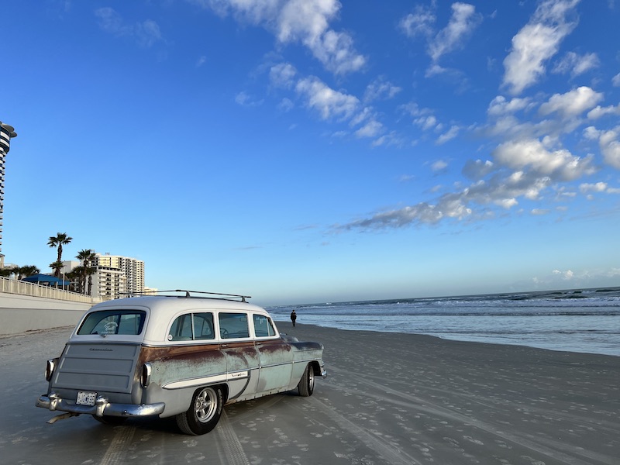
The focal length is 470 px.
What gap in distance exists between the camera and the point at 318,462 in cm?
501

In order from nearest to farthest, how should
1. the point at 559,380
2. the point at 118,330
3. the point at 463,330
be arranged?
the point at 118,330 → the point at 559,380 → the point at 463,330

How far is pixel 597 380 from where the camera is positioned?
34.5 feet

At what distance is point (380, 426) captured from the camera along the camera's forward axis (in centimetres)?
645

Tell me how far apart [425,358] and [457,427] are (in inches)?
351

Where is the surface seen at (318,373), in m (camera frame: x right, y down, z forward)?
(0.16, 2.70, 8.97)

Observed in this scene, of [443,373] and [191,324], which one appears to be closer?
[191,324]

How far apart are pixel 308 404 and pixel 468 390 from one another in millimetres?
3541

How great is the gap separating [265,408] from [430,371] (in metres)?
5.82

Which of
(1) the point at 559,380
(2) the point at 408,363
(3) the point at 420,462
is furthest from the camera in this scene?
(2) the point at 408,363

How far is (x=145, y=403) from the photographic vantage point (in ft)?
17.5

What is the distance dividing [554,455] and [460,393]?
155 inches

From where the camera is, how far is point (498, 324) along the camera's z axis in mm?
32312

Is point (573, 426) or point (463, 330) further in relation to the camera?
point (463, 330)

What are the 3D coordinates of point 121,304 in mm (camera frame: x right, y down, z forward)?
(-2557, 972, 6336)

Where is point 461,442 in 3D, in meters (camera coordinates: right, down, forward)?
(1.85, 2.57, 5.71)

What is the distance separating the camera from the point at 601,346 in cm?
1772

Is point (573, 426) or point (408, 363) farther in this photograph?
point (408, 363)

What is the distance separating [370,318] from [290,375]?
4401 centimetres

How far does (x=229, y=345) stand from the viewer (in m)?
6.89

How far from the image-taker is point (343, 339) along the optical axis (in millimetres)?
23844

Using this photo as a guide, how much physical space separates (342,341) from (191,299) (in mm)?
16605

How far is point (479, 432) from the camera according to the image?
20.3 ft
